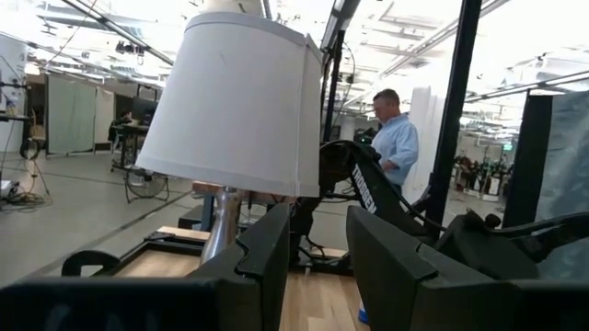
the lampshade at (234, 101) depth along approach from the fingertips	0.24 m
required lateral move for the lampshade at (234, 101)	Left
